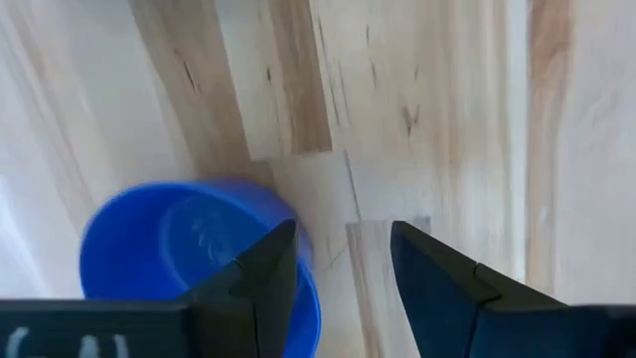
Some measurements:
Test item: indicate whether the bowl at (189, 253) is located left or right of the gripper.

left

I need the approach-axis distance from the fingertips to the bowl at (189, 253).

7.1cm

